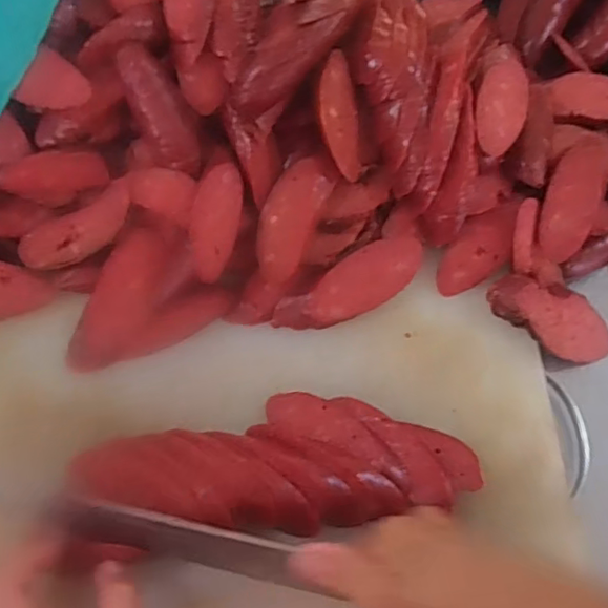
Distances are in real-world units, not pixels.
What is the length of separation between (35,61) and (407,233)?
0.273 meters

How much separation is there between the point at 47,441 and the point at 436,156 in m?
0.321

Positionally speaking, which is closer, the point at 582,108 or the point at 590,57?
the point at 582,108

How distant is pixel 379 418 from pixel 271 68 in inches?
9.24

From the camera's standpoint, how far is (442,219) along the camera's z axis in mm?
447

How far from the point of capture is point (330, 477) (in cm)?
38.2

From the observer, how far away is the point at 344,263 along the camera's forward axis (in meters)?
0.451

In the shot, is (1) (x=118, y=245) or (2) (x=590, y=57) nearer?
(1) (x=118, y=245)

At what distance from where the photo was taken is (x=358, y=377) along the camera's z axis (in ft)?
1.443

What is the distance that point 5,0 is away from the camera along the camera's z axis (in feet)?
1.348

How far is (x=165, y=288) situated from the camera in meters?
0.455

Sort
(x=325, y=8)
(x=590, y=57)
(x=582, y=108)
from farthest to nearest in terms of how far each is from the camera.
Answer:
(x=590, y=57) → (x=582, y=108) → (x=325, y=8)

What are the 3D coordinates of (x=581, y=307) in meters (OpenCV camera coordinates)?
(0.197, 0.003, 0.448)

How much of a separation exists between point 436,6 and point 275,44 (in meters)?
0.158

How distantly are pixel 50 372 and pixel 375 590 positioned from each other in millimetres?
271

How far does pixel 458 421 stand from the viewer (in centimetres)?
42.1

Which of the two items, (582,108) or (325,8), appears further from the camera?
(582,108)

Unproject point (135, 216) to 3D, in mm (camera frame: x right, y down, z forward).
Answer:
(-118, -61, 453)

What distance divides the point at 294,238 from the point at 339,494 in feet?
0.556

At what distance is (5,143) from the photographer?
0.451m

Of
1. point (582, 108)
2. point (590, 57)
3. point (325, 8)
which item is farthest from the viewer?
point (590, 57)

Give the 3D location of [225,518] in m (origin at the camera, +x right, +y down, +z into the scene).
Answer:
(-0.046, 0.126, 0.371)

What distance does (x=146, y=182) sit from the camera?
435 millimetres
